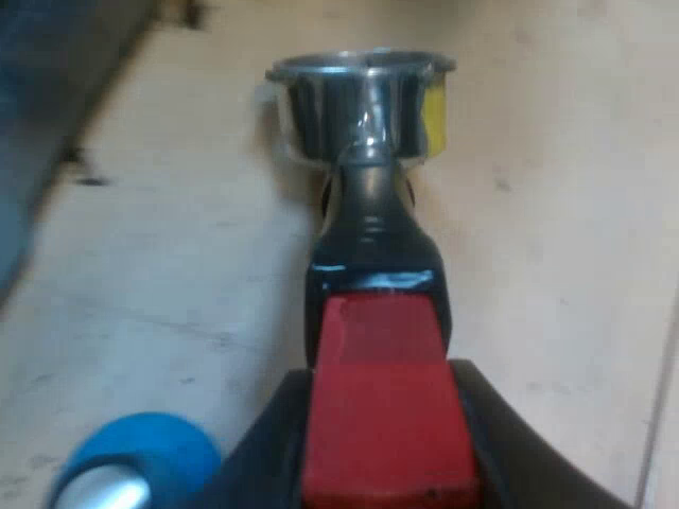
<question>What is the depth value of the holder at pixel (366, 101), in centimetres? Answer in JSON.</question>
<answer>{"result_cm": 18.9}</answer>
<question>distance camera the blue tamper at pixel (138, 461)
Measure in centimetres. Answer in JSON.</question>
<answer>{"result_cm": 14.7}</answer>
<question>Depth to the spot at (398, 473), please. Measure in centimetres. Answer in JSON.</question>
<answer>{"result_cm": 8.2}</answer>
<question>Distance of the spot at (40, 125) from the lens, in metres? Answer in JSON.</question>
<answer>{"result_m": 0.205}</answer>
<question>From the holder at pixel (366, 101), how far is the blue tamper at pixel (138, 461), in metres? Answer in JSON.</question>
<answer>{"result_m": 0.115}</answer>
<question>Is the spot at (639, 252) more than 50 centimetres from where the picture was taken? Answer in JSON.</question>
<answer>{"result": false}</answer>
